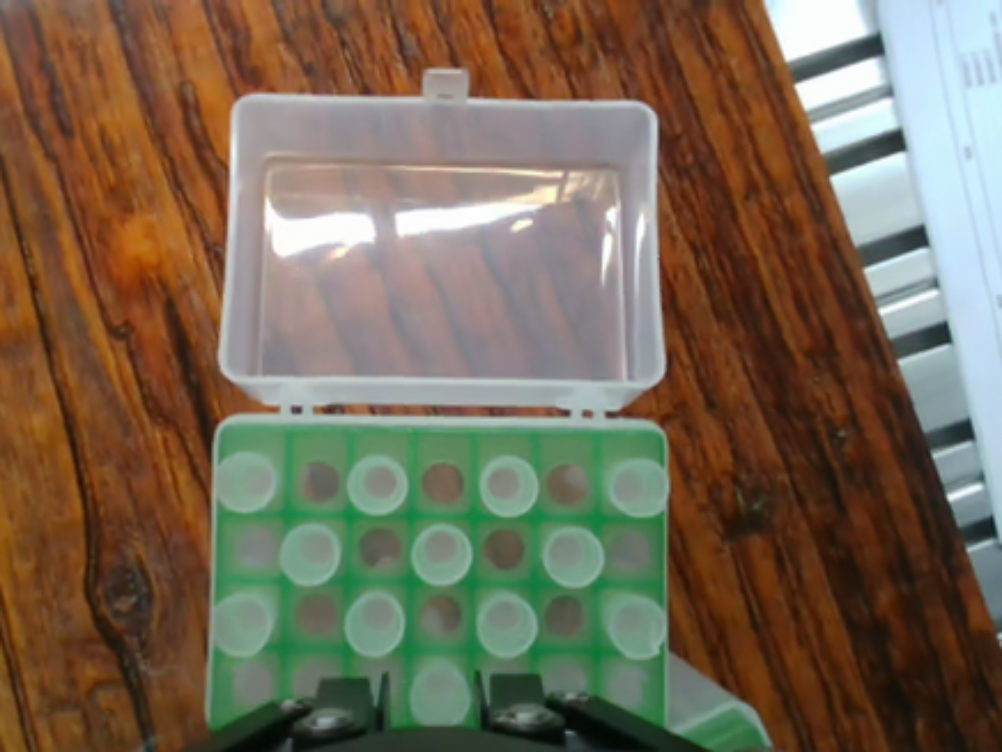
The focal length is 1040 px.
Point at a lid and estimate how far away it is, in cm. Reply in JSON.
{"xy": [453, 196], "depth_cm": 32.6}
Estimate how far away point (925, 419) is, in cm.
42.0
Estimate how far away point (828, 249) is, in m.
0.420
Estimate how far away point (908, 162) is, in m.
0.423
